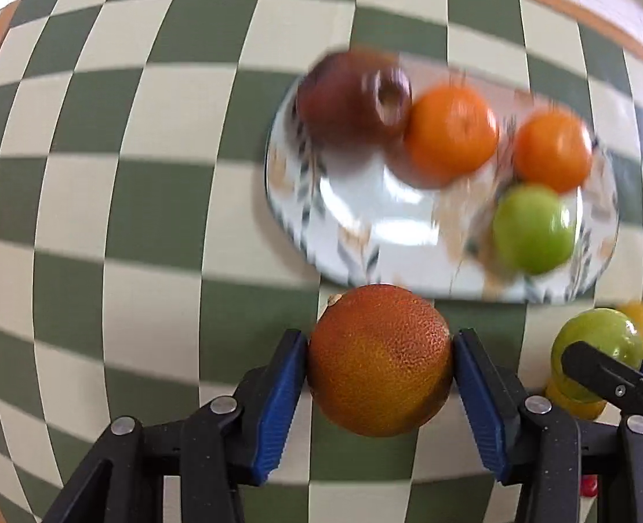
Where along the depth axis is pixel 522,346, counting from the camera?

24.6 centimetres

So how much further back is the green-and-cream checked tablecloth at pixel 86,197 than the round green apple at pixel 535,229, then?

4.1 centimetres

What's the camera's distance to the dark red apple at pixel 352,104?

17.2 centimetres

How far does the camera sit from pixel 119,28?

22.9 centimetres

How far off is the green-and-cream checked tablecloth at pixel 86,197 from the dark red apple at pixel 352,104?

21.2 centimetres

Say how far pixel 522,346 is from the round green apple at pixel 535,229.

11.0 centimetres

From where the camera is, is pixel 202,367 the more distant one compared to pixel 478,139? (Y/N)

Y

